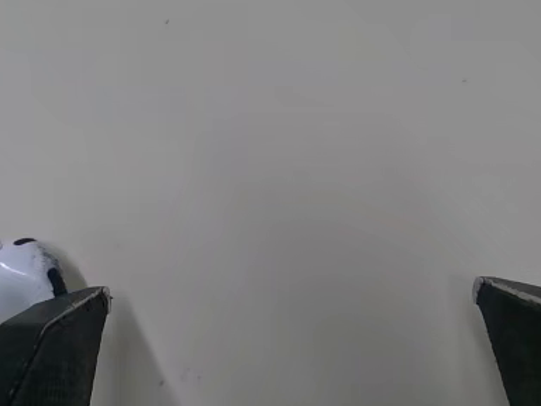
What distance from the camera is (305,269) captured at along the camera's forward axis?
11.8cm

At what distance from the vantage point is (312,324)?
115mm

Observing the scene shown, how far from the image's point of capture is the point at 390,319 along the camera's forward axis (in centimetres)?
11.6

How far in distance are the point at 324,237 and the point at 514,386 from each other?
1.88 inches

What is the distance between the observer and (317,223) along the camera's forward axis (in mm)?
121

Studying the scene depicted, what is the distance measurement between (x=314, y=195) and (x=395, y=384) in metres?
0.04

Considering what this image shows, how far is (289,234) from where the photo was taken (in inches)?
4.72

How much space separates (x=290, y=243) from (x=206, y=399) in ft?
0.12

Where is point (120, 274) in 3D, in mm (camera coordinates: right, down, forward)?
(-32, 15, 114)

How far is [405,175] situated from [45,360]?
86mm

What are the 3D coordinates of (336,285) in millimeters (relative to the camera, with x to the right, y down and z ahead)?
(14, 18, 118)

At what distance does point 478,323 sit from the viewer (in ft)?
0.39

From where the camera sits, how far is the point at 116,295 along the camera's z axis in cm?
11.3

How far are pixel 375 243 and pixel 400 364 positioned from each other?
0.03m

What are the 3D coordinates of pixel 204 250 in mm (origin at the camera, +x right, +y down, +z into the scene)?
(-14, 10, 117)

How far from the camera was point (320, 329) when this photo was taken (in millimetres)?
114

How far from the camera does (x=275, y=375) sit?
11.1 cm

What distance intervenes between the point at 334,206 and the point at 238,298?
29 mm
